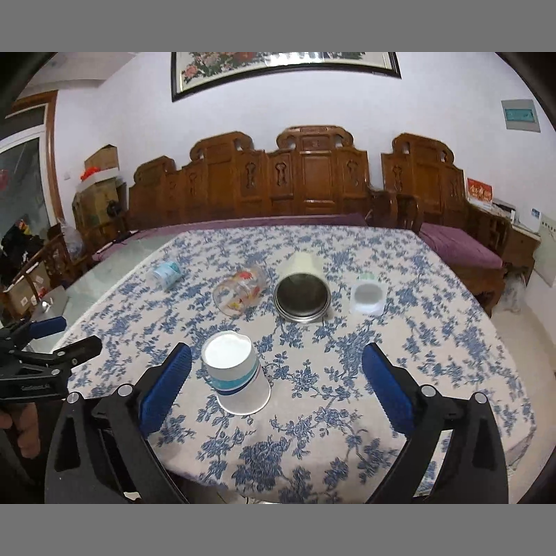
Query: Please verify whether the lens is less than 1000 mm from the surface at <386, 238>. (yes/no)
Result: Yes
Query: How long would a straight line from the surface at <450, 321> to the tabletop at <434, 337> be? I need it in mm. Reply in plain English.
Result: Roughly 66 mm in a straight line.
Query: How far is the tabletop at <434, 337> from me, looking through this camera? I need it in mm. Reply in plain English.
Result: Around 276 mm.
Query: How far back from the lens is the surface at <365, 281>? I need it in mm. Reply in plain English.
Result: Somewhere near 334 mm.
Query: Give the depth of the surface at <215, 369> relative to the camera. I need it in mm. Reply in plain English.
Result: Close to 183 mm.
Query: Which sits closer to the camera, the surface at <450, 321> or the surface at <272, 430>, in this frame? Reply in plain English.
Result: The surface at <272, 430>, it seems.
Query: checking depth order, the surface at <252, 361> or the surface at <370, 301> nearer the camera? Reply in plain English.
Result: the surface at <252, 361>
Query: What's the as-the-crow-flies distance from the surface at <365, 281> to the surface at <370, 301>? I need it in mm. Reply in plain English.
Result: About 37 mm apart.
